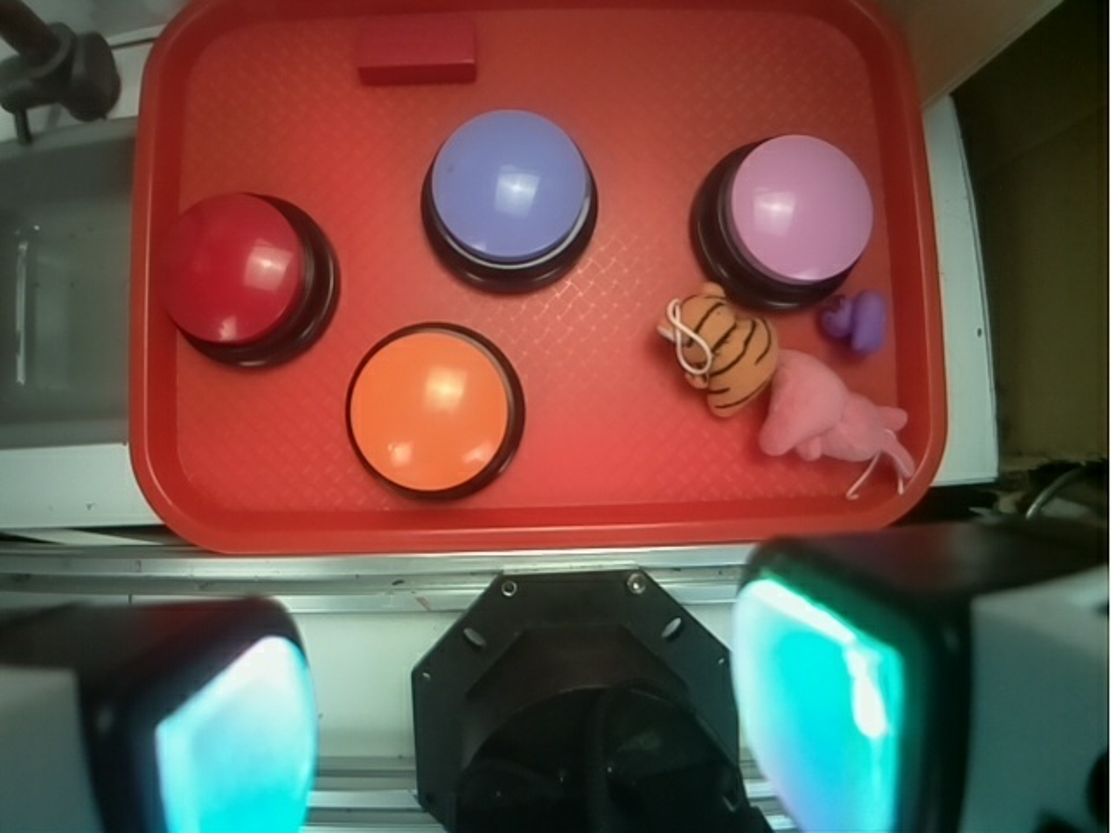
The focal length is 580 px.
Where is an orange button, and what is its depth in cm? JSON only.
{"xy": [431, 412], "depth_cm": 25.1}
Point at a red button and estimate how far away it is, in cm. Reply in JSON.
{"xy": [245, 276], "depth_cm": 25.6}
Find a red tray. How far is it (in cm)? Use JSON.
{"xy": [193, 504], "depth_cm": 27.5}
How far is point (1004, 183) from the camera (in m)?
0.30
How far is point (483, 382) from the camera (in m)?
0.25
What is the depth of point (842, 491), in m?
0.29
